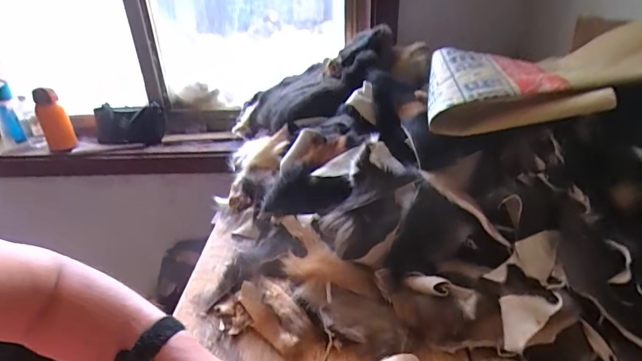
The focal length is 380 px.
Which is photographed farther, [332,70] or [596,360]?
[332,70]

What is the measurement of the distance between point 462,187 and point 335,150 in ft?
0.672

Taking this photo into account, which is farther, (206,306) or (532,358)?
(206,306)

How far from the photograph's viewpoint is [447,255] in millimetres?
489

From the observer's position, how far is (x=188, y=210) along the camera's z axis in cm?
115.6

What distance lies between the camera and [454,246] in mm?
489

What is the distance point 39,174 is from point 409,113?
1129 mm

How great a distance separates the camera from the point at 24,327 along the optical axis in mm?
302

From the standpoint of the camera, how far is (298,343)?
0.463m

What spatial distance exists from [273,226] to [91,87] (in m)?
1.031

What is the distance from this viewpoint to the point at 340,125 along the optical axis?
0.717 m

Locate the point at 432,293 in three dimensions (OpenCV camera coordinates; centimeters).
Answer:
(13.6, 13.6, 45.6)

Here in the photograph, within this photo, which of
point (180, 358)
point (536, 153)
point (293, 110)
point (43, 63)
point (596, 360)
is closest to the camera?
point (180, 358)

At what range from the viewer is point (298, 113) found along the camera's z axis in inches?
31.63

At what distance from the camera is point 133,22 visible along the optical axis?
3.588ft

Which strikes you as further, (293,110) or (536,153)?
(293,110)

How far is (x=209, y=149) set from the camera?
1104 millimetres

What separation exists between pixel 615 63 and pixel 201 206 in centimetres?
101.6

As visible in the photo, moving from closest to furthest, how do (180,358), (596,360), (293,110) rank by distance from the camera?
(180,358), (596,360), (293,110)

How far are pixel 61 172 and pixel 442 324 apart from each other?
3.863ft

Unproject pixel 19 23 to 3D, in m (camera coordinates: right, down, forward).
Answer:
(-1.030, -0.536, 1.285)

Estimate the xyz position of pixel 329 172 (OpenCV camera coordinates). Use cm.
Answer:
(1.4, -1.3, 59.1)

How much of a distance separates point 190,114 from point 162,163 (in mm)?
215
